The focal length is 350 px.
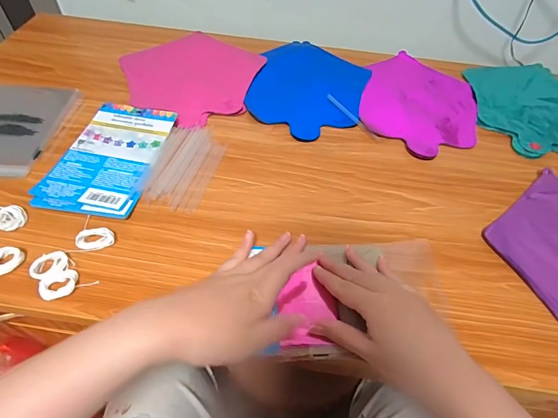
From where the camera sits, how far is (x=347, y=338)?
0.307 m

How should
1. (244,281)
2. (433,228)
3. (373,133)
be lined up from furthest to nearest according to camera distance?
(373,133)
(433,228)
(244,281)

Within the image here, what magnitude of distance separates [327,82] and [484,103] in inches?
10.29

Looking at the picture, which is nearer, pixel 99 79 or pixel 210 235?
pixel 210 235

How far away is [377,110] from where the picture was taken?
537 mm

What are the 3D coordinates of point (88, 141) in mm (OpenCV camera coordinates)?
(-258, -92, 471)

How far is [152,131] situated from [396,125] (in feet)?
1.155

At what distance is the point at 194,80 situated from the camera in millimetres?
560

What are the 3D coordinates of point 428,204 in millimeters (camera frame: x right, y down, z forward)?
(187, -5, 436)

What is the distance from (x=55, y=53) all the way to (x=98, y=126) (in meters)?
0.245

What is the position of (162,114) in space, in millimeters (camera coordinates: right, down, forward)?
(-169, -137, 505)

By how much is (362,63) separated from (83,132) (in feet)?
1.537

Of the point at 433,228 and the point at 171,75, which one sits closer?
the point at 433,228

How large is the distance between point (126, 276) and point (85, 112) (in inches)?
11.45

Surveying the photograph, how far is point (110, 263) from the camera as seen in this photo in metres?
0.365

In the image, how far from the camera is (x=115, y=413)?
1.536ft

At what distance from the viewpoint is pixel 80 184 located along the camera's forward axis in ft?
1.378

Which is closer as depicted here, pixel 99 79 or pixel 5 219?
pixel 5 219

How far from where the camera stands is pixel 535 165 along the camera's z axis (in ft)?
1.589

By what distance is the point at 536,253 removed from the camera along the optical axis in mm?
393

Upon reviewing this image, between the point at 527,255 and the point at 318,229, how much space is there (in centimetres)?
23.7

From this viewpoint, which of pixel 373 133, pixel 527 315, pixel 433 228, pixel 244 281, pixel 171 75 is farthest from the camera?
pixel 171 75

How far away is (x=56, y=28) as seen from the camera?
64.5cm
